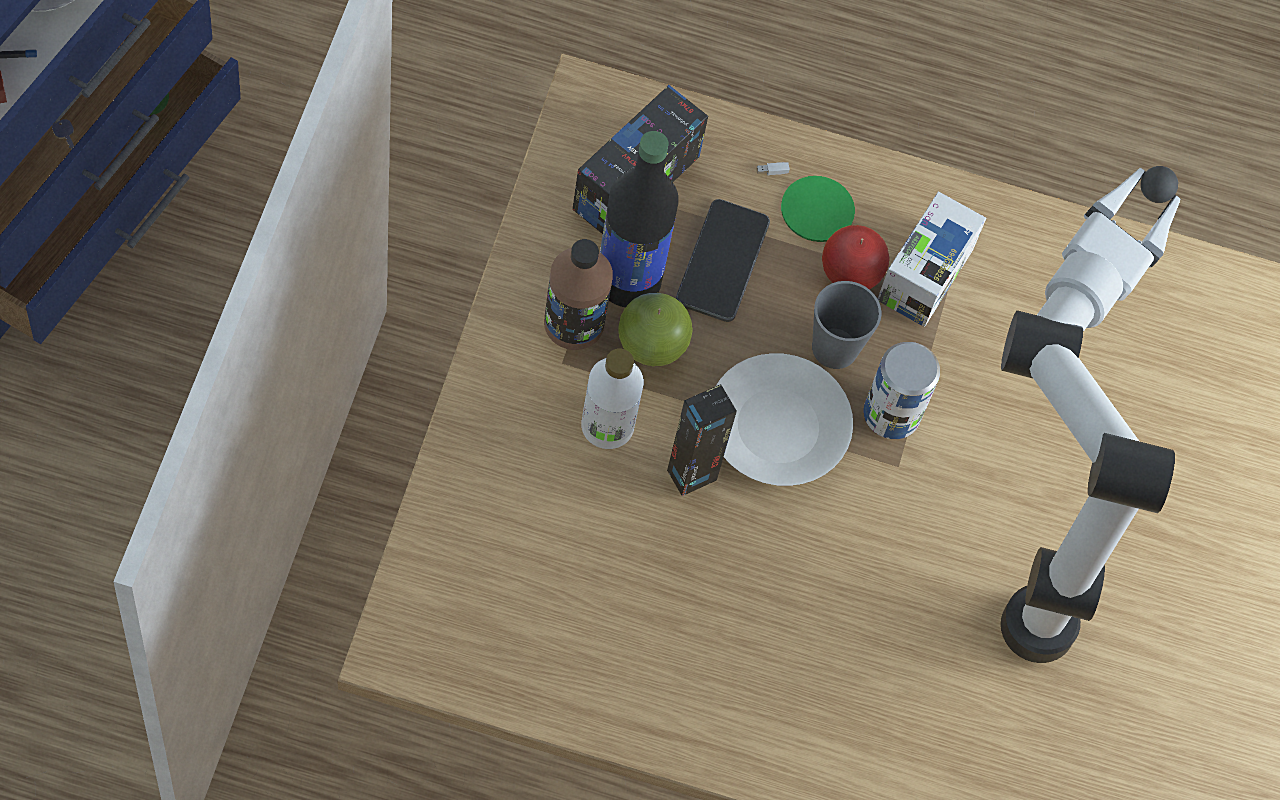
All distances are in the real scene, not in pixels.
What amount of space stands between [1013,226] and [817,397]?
1.119 ft

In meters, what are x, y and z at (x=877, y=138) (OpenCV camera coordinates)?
(0.369, -0.406, 4.204)

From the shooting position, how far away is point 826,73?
13.936 feet

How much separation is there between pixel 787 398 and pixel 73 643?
1202mm

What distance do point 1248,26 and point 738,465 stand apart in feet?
5.725

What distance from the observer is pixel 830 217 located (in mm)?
3177

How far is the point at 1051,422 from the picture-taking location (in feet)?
10.142

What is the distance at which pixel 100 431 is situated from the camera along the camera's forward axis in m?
3.869

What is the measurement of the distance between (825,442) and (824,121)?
1.263 m

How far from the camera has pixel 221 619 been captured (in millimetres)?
3364

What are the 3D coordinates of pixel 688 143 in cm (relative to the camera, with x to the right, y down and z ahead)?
(5.6, -29.6, 312.7)

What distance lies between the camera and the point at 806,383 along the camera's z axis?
307.1 cm

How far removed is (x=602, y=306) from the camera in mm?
3004

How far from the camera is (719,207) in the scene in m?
3.164

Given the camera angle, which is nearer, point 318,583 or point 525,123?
point 318,583

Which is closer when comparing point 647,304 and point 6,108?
point 647,304
